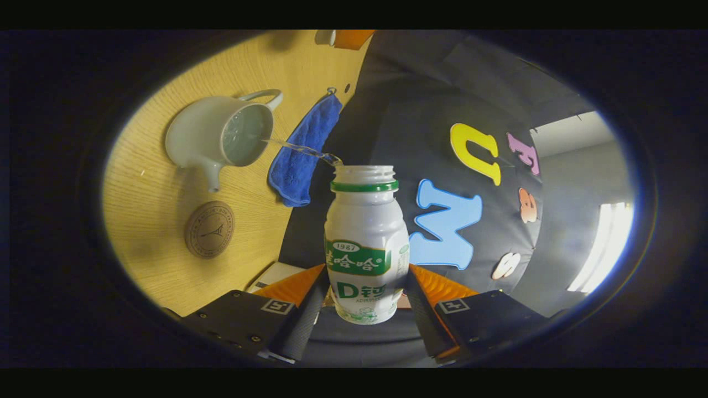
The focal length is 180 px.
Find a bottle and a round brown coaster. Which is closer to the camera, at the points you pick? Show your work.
Bottle: at (367, 253), depth ≈ 10.2 cm
Round brown coaster: at (210, 224), depth ≈ 19.1 cm
Compare the depths: 10.2 < 19.1
Answer: bottle
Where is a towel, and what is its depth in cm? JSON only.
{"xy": [293, 165], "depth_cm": 36.2}
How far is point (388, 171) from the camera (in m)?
0.103
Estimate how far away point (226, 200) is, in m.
0.216
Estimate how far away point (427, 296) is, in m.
0.091
